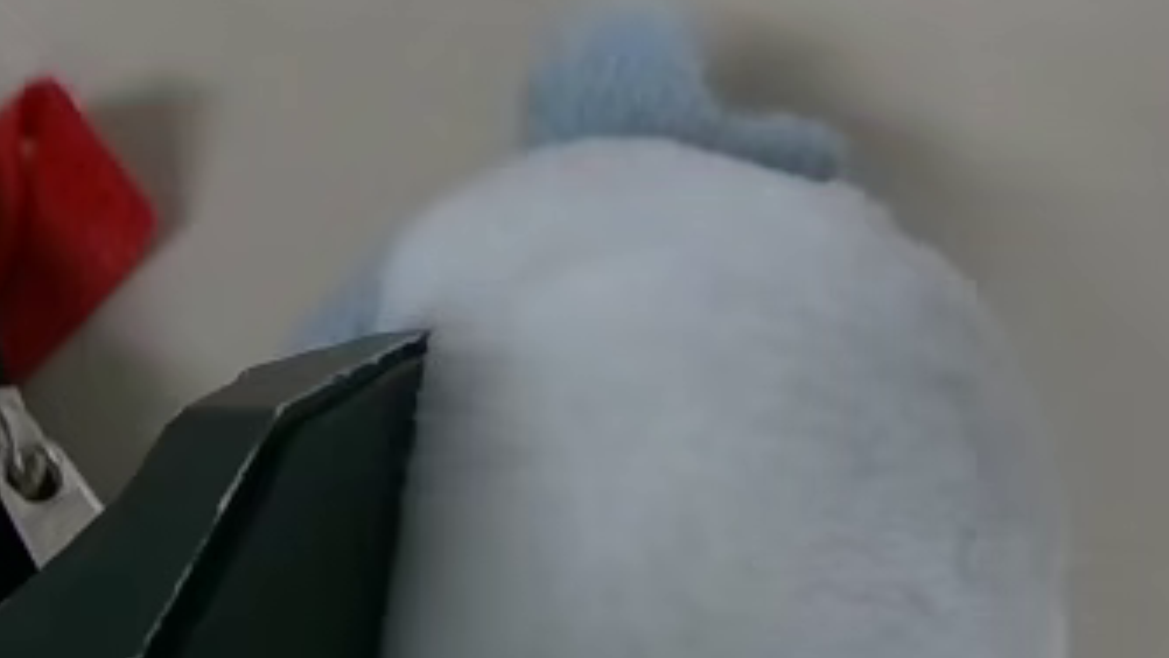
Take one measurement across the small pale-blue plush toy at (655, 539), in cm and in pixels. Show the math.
Actual size: about 4.8 cm
Edges: (404, 531), (1065, 554)
Size in the image = sqrt((1065 - 404)^2 + (554 - 531)^2) = 661 px
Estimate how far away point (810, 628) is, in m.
0.088
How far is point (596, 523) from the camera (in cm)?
8.9
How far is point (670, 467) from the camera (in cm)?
9.0
